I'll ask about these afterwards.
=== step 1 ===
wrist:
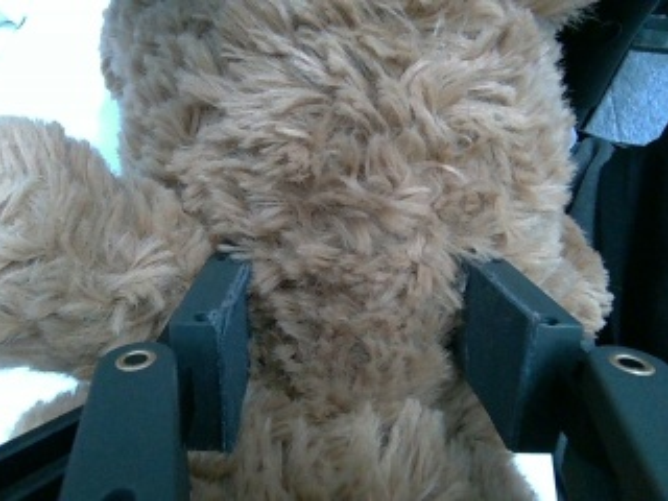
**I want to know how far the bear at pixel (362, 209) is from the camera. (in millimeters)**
Approximately 92 mm.

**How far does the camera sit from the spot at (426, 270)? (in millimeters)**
Approximately 94 mm.

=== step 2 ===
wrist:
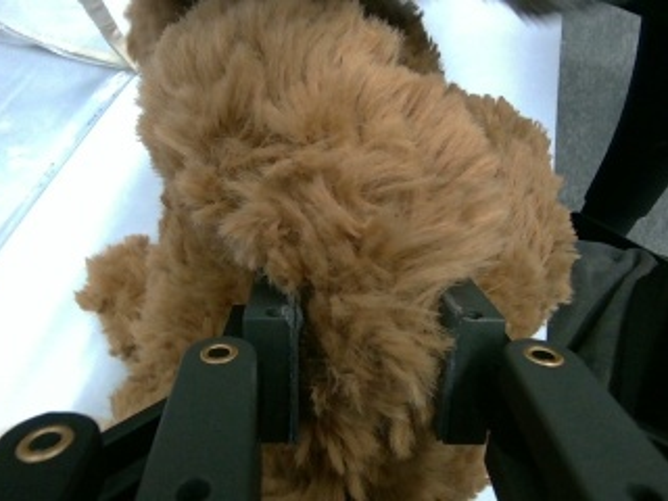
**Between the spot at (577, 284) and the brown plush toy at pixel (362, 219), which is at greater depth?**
The spot at (577, 284).

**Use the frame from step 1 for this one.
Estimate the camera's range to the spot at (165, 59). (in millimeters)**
Approximately 107 mm.

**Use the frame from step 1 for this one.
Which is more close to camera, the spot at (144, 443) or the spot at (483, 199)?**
The spot at (144, 443).

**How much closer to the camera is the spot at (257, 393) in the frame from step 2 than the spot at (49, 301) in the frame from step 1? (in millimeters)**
22 mm.

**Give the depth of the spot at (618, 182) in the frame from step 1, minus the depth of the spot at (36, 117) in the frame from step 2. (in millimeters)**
61 mm.

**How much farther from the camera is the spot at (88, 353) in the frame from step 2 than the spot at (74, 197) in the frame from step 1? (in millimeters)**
106 mm.

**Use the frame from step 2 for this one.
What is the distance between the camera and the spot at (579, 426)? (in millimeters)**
Approximately 57 mm.

